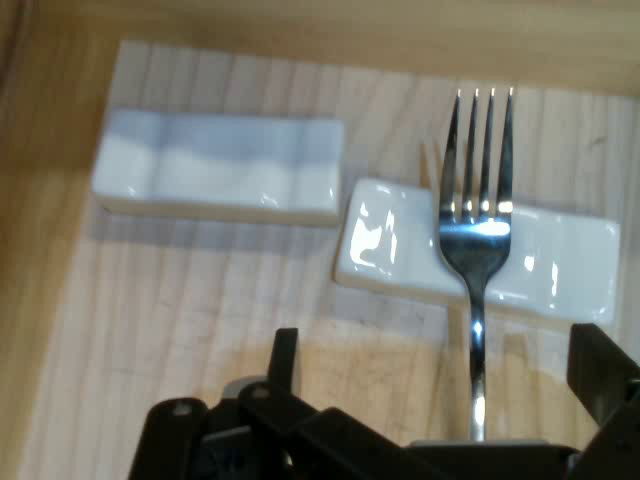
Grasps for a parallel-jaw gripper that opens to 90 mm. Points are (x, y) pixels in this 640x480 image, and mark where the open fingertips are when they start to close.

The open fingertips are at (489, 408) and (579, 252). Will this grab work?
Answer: No

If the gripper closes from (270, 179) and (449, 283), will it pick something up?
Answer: No

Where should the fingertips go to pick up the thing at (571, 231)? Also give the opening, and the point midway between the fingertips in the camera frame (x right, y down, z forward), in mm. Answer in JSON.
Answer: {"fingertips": [[304, 277], [379, 155]], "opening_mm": 62, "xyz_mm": [9, -10, 258]}

